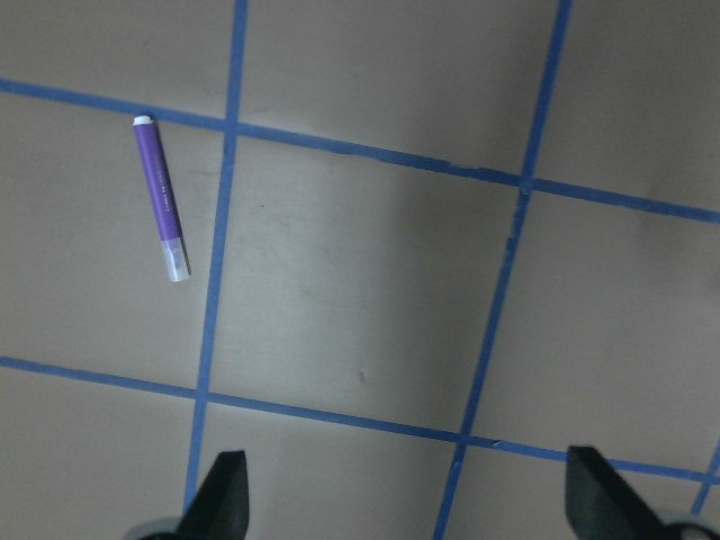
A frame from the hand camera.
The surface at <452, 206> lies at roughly 0.433 metres from the camera.
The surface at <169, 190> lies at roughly 0.428 metres from the camera.
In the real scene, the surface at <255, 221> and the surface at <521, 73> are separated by 0.242 metres, point to point.
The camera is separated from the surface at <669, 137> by 0.418 metres.
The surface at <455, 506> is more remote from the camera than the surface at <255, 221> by 0.069 metres.
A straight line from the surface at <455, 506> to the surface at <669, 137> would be 0.380 metres long.
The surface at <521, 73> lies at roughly 0.406 metres from the camera.
